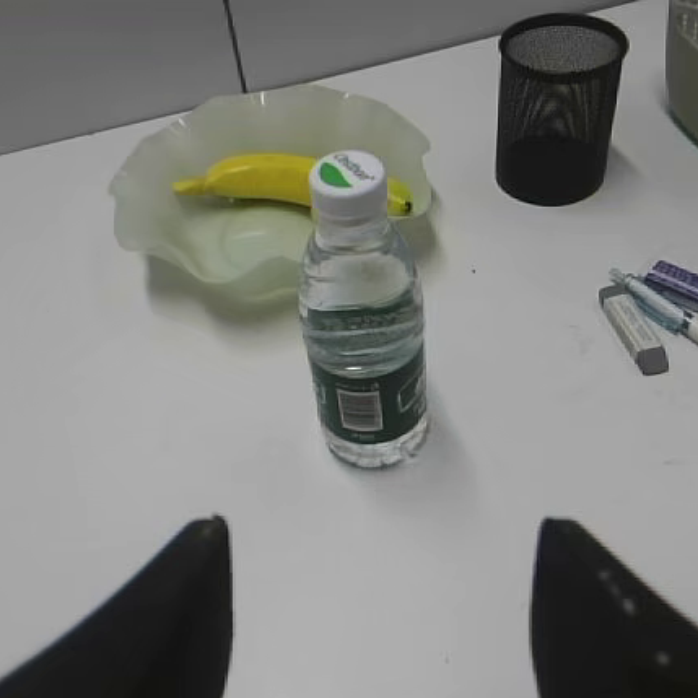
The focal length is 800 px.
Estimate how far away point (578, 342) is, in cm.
47.4
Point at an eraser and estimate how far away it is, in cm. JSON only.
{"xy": [633, 329], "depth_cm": 46.9}
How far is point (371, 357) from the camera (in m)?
0.36
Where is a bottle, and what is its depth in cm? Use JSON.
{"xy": [358, 280], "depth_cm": 33.1}
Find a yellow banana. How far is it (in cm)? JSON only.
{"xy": [272, 178], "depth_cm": 56.3}
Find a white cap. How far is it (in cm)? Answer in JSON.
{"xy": [349, 179], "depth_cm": 31.2}
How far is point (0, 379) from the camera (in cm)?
49.4
